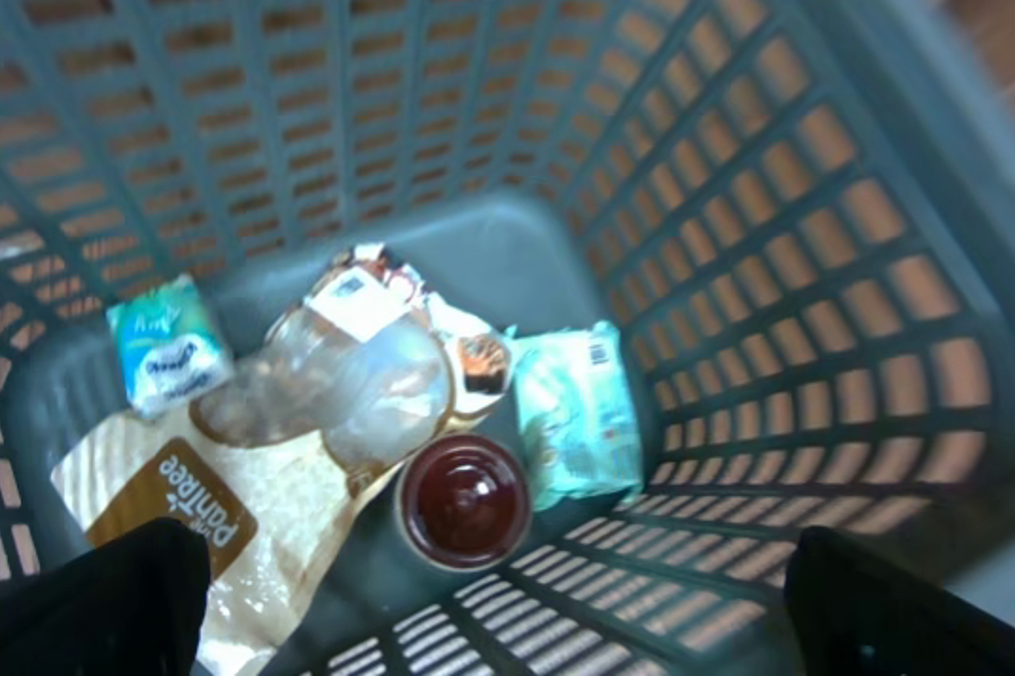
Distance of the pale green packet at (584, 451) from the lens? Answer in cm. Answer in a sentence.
The pale green packet at (584, 451) is at a depth of 37.0 centimeters.
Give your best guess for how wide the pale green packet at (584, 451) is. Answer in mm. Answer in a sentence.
The width of the pale green packet at (584, 451) is 73 millimeters.
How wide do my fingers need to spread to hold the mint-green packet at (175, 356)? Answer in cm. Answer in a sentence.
The mint-green packet at (175, 356) is approximately 4.9 centimeters in width.
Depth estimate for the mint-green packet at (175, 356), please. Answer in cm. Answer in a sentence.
In this image, the depth of the mint-green packet at (175, 356) is roughly 31.9 centimeters.
